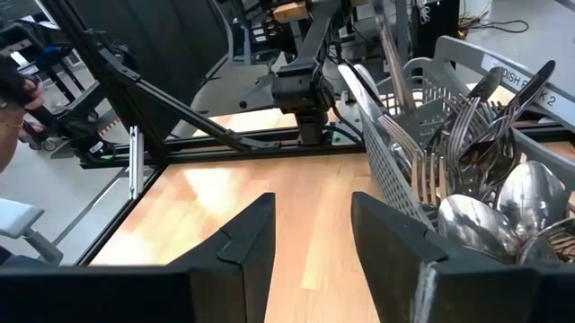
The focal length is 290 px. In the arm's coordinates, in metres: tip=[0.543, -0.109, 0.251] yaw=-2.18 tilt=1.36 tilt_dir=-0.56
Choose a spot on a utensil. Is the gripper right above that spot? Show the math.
Utensil: at (534, 197)
Spot straight below the gripper: below the image
Offset right in the image ~ 0.122 m
Offset up in the image ~ 0.049 m
Image right, in the arm's axes = (cos(yaw), sin(yaw)) = (cos(-2.18), sin(-2.18)) = (-0.572, -0.820)
Image up, in the arm's axes = (-sin(yaw), cos(yaw)) = (0.820, -0.572)
Move = offset right * image right + offset up * image up = 0.122 * (-0.572, -0.820) + 0.049 * (0.820, -0.572) = (-0.030, -0.128) m
Target = tip + move = (0.543, -0.109) + (-0.030, -0.128) = (0.513, -0.237) m
Length of the move = sqrt((-0.030)**2 + (-0.128)**2) = 0.131 m
Lined up (within 0.02 m)? 0.131 >= 0.02, so no
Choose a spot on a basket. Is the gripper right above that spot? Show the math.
Basket: at (440, 84)
Spot straight below the gripper: below the image
Offset right in the image ~ 0.152 m
Offset up in the image ~ 0.242 m
Image right, in the arm's axes = (cos(yaw), sin(yaw)) = (cos(-2.18), sin(-2.18)) = (-0.572, -0.820)
Image up, in the arm's axes = (-sin(yaw), cos(yaw)) = (0.820, -0.572)
Move = offset right * image right + offset up * image up = 0.152 * (-0.572, -0.820) + 0.242 * (0.820, -0.572) = (0.111, -0.263) m
Target = tip + move = (0.543, -0.109) + (0.111, -0.263) = (0.654, -0.372) m
Length of the move = sqrt(0.111**2 + (-0.263)**2) = 0.285 m
Lined up (within 0.02 m)? 0.285 >= 0.02, so no
